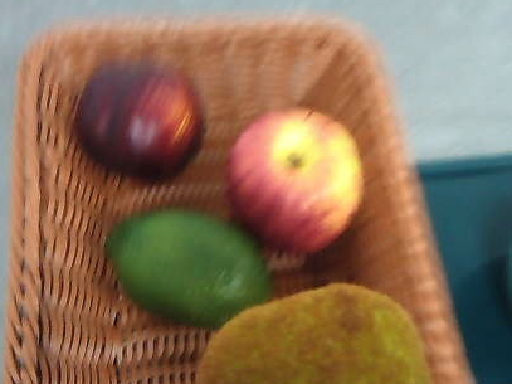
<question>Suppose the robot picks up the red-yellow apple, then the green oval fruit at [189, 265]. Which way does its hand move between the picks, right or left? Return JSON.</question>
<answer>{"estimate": "left"}</answer>
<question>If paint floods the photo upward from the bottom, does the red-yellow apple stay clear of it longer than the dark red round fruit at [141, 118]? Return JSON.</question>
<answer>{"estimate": "no"}</answer>
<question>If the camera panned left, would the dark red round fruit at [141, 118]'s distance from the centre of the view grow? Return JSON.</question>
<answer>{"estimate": "no"}</answer>
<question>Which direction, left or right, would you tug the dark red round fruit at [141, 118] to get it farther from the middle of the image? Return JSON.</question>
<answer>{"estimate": "left"}</answer>
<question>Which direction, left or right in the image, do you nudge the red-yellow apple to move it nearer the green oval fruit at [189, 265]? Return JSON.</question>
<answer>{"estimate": "left"}</answer>
